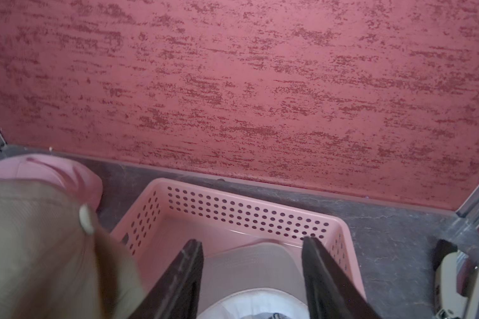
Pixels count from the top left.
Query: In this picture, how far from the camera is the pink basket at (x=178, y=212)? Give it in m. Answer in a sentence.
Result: The camera is separated from the pink basket by 0.409 m.
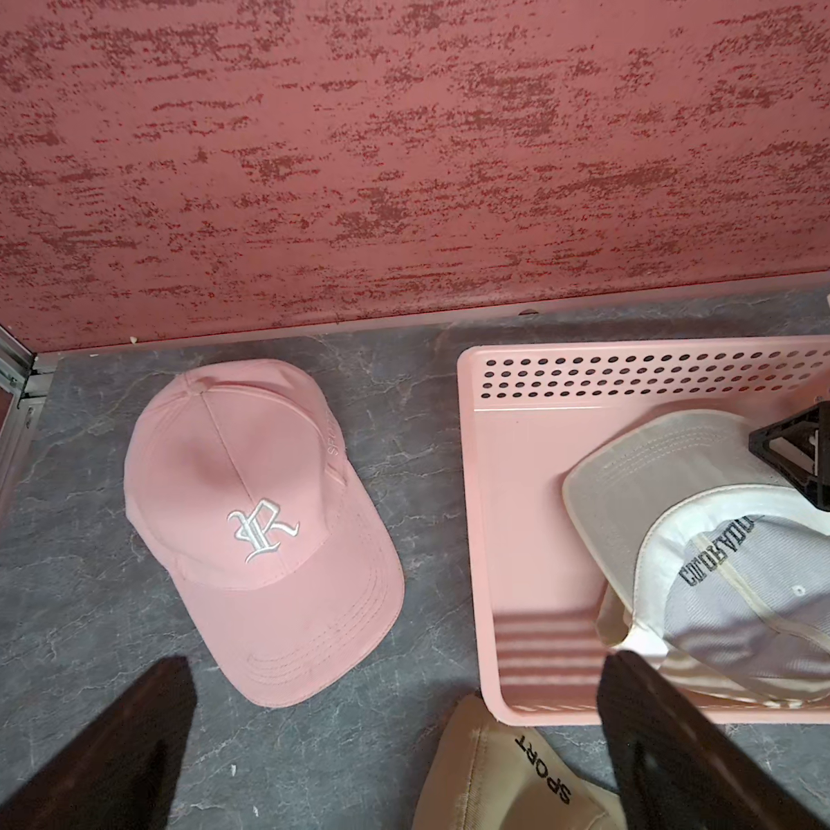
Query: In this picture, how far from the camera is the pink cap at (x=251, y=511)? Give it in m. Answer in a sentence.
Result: The camera is separated from the pink cap at (x=251, y=511) by 0.327 m.
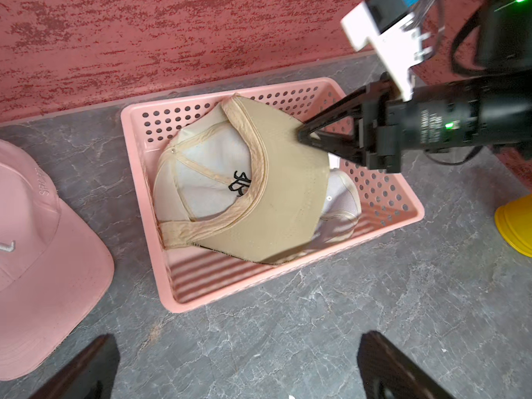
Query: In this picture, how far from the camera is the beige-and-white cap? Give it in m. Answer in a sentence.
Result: The camera is separated from the beige-and-white cap by 0.361 m.
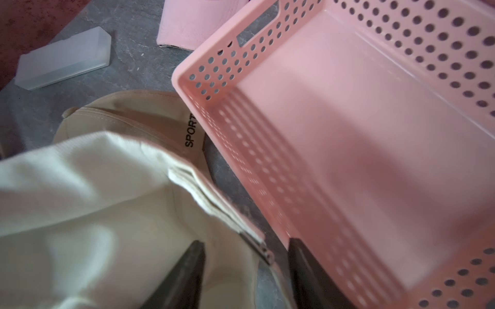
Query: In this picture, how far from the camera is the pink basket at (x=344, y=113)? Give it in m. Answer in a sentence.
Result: The camera is separated from the pink basket by 0.227 m.
